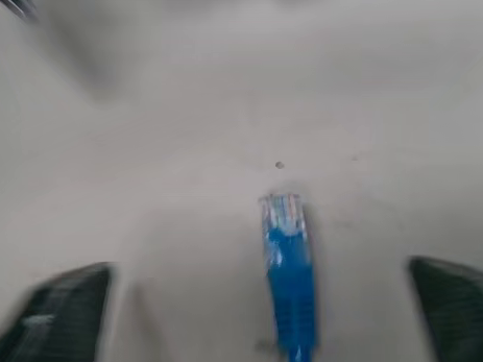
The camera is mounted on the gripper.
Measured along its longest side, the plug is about 4 cm.
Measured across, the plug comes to 1 cm.
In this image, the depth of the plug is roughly 11 cm.
